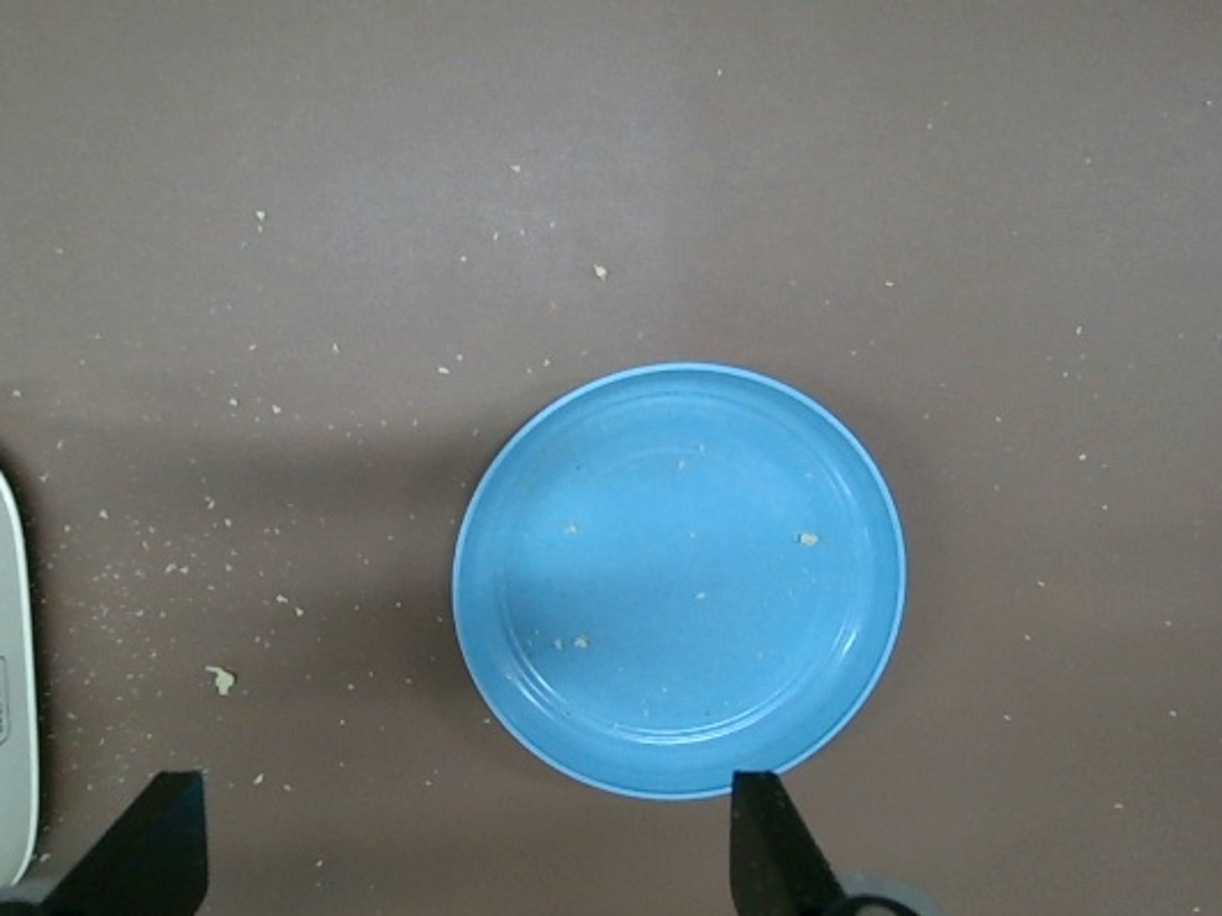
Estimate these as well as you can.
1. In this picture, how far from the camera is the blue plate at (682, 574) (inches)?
Roughly 16.1 inches.
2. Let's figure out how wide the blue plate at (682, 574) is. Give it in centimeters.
I'd say 19.8 centimeters.
